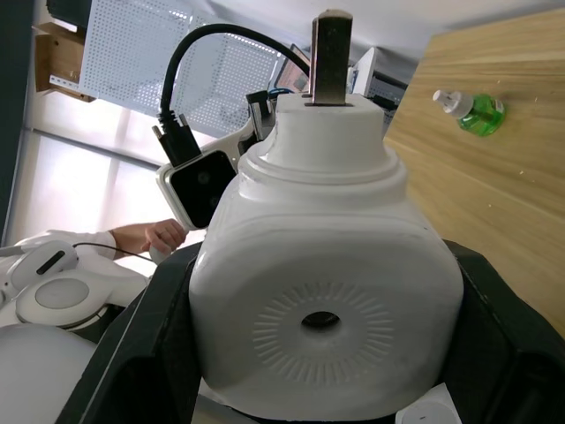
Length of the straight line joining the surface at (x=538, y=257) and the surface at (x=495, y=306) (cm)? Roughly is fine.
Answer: 34
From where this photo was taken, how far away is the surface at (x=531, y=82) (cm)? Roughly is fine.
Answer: 40
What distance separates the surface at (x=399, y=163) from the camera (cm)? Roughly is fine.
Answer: 7
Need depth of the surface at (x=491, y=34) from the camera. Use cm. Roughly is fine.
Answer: 50
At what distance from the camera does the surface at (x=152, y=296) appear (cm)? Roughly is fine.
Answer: 7
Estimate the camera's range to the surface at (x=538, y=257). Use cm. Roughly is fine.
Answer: 33
